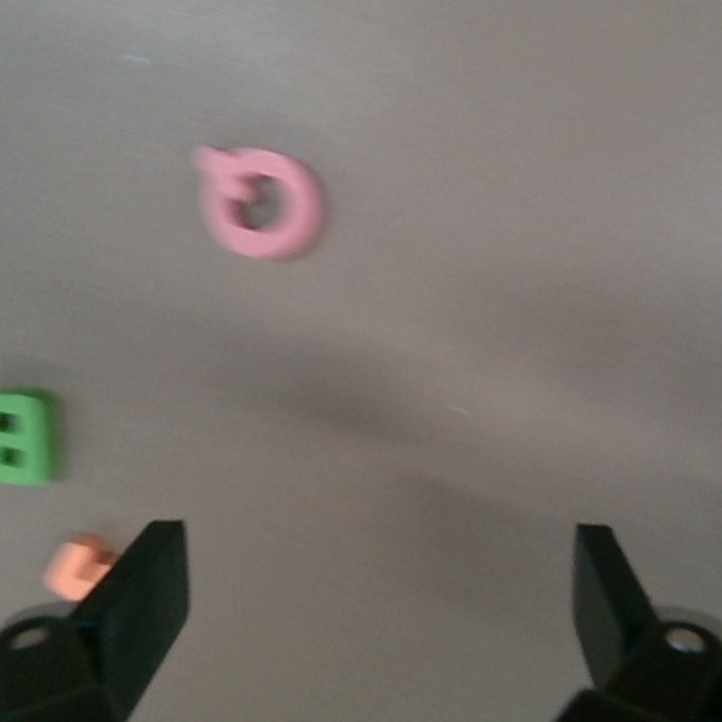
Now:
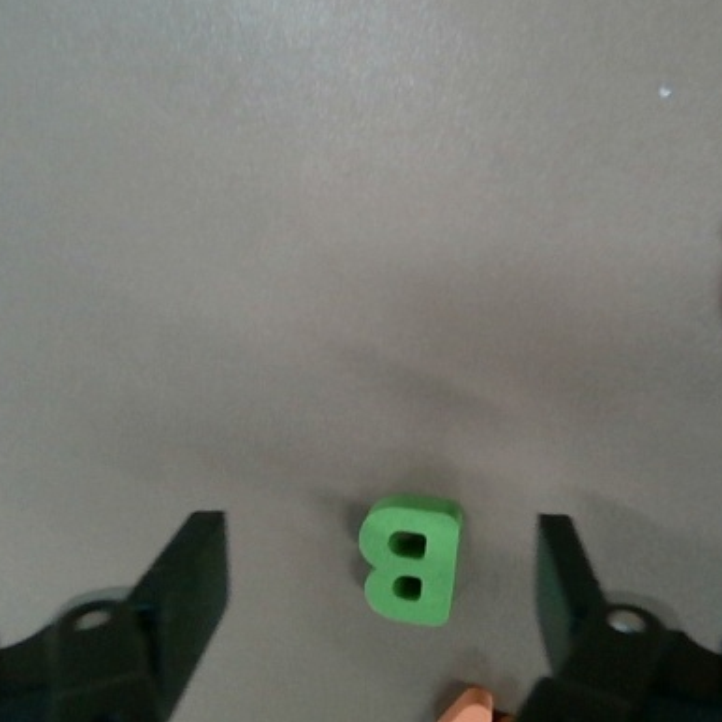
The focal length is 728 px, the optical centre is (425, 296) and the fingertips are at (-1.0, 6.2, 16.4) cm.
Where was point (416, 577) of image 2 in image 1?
[16, 448]
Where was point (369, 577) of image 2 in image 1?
out of view
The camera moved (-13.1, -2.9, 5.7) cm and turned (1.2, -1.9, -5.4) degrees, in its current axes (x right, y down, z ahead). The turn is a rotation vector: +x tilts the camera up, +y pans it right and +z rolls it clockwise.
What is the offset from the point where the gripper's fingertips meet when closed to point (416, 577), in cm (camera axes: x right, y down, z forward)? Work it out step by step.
Same point in image 1: (16, 448)
Lens distortion: small
With the camera's turn undone = (16, 448) rotated by (-1.2, 1.9, 5.4) degrees = (33, 423)
Parallax in x = 33 - 416 = -383 px
Pixels from centre = 33 - 425 = -392 px
Depth = (focal length * move right - pixels from centre * move ahead) / parallax = (728 * (-13.1) - (-392) * 5.7) / (-383) = (-9536.8 - (-2234.4)) / (-383) = -7302.4 / (-383) = 19.1 cm
Right of the camera = (x - centre x) * depth / focal length = (416 - 425) * 19.1 / 728 = -0.2 cm
Down from the camera = (y - centre y) * depth / focal length = (577 - 296) * 19.1 / 728 = 7.4 cm
From the fingertips = (right, down, depth) - fingertips = (-0.2, 7.4, 19.1) - (-1.0, 6.2, 16.4) = (0.8, 1.2, 2.7) cm
Would closing now pinch that exact spot? no
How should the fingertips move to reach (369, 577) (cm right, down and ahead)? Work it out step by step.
Same point in image 1: out of view, so can't triangulate
Depth ≈ 18.6 cm
Right of the camera = (x - centre x) * depth / focal length = (369 - 425) * 18.6 / 728 = -1.4 cm
Down from the camera = (y - centre y) * depth / focal length = (577 - 296) * 18.6 / 728 = 7.2 cm
From the fingertips = (right, down, depth) - fingertips = (-1.4, 7.2, 18.6) - (-1.0, 6.2, 16.4) = (-0.4, 1.0, 2.2) cm
Would closing now pinch that exact spot? no
